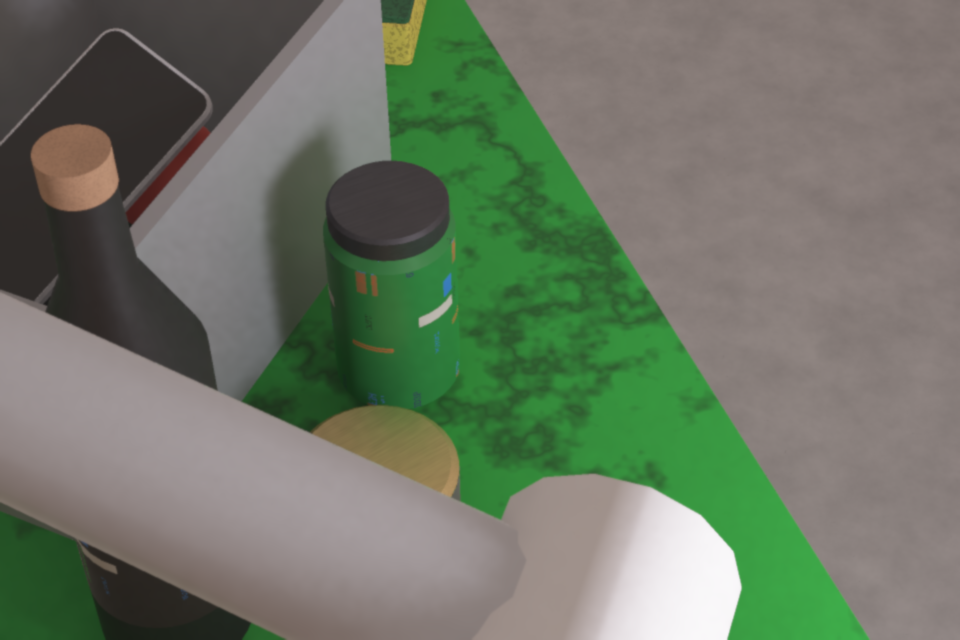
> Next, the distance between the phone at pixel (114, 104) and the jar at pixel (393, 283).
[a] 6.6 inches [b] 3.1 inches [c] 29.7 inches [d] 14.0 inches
a
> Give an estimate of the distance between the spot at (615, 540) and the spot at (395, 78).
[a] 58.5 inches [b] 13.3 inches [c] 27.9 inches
c
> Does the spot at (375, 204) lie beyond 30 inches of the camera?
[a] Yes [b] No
a
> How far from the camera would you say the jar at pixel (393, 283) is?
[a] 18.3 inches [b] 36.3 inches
b
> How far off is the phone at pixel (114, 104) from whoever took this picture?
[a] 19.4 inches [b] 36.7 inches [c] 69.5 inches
b
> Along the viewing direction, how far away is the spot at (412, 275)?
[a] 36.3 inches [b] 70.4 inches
a
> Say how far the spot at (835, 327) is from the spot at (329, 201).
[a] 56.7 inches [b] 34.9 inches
a
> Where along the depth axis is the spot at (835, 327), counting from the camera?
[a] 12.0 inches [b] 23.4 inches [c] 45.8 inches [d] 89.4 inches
d
